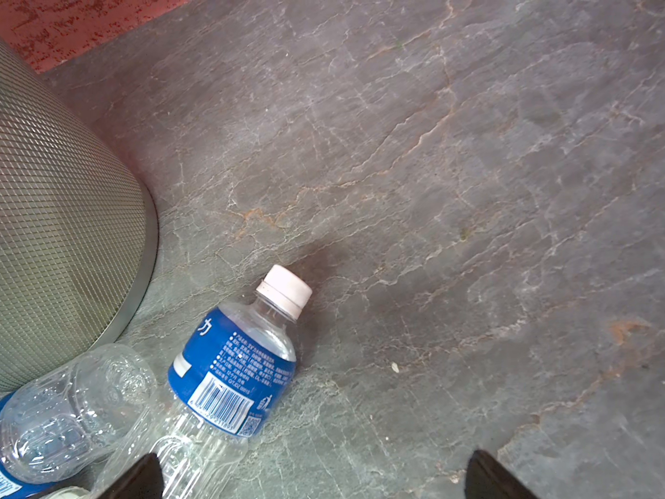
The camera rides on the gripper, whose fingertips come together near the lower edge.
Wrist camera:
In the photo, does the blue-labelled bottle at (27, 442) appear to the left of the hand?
yes
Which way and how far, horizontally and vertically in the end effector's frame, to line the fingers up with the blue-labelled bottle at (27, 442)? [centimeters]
left by 16.5 cm; down by 7.9 cm
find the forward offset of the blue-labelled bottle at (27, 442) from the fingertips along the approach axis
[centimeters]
approx. 7.5 cm
